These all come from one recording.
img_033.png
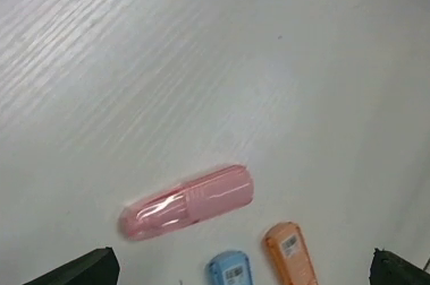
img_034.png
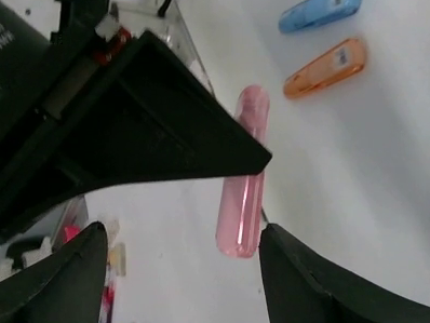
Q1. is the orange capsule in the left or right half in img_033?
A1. right

